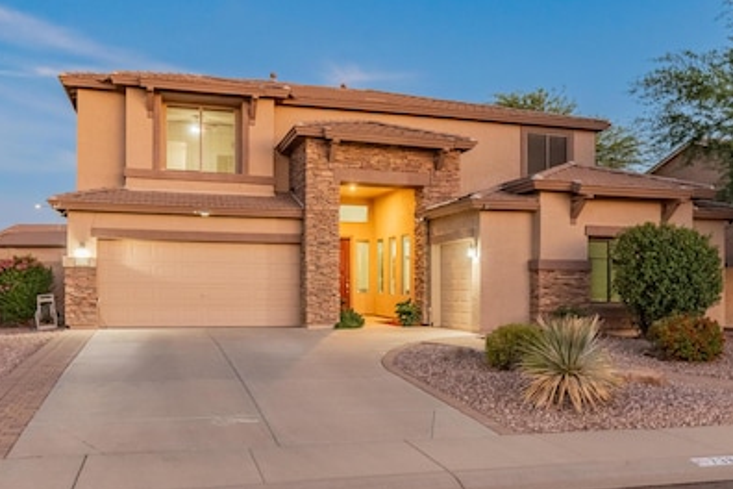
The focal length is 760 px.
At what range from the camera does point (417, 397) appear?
410 inches

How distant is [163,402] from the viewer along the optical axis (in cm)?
974

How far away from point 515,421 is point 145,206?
12811mm

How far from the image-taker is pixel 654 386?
1094 cm

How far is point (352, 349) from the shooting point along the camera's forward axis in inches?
604

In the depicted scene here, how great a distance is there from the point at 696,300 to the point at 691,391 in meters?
5.00

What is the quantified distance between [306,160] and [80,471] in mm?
13869

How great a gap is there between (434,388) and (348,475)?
182 inches

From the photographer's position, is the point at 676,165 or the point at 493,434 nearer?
the point at 493,434

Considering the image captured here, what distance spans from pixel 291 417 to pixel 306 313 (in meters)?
10.7

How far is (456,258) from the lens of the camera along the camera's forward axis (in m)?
19.6

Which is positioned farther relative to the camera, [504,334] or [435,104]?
[435,104]

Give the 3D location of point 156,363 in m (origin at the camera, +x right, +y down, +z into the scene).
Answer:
(-3.58, 2.04, 12.89)

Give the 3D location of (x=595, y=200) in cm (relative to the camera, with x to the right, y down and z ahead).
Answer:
(565, -106, 1885)

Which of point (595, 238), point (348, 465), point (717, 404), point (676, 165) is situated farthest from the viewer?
point (676, 165)

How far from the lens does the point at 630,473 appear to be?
22.7ft

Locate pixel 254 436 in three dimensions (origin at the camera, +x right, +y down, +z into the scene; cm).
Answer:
(-121, 208, 812)

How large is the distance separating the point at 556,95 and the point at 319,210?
24956 millimetres

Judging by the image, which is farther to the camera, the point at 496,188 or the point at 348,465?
the point at 496,188

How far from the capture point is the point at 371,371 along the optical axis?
12.6 m

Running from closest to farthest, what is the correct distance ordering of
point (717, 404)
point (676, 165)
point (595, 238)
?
point (717, 404) < point (595, 238) < point (676, 165)

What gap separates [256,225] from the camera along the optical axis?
66.1ft

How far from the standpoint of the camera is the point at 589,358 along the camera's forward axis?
9800mm
